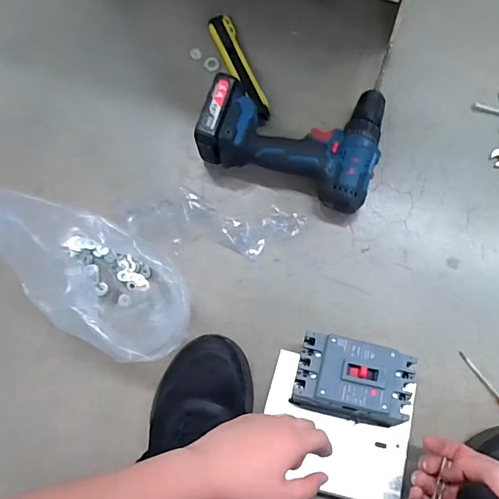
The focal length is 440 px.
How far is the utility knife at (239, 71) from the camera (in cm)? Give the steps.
Opposite edges: (216, 15), (263, 122)
Real size across the line of sight ~ 15.5 cm
Size in the image = sqrt((263 - 216)**2 + (122 - 15)**2) = 117 px
Depth = focal length * real size / size in the image = 440 * 15.5 / 117 = 58.3 cm
